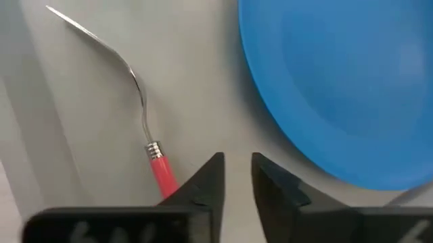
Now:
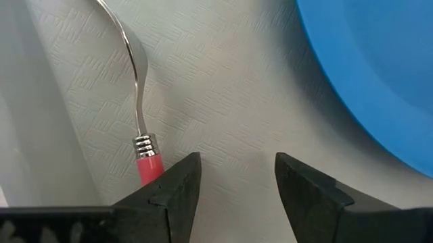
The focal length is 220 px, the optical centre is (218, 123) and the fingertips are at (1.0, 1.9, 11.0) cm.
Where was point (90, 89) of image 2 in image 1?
[103, 111]
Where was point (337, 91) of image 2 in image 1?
[271, 112]
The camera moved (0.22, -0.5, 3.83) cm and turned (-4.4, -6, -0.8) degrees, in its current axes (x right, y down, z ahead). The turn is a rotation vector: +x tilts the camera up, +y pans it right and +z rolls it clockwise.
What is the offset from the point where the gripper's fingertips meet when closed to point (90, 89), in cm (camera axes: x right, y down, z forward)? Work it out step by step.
In image 1: (103, 111)
Lens distortion: small
Corrected for the turn = (103, 111) rotated by (4.4, 6, 0.8) degrees = (130, 94)
Shift in x = 130 - 90 = 40 px
Pixels from centre = 130 - 218 = -88 px
Depth = (focal length * move right - pixels from centre * move ahead) / shift = (220 * 0.22 - (-88) * 3.83) / 40 = (48.4 - (-337.04)) / 40 = 385.44 / 40 = 9.6 cm
Right of the camera = (x - centre x) * depth / focal length = (90 - 218) * 9.6 / 220 = -5.6 cm
Down from the camera = (y - centre y) * depth / focal length = (89 - 123) * 9.6 / 220 = -1.5 cm
Offset = (right, down, depth) - fingertips = (-5.6, -1.5, 9.6) - (1.0, 1.9, 11.0) = (-6.6, -3.4, -1.4) cm
Between the fingers? no
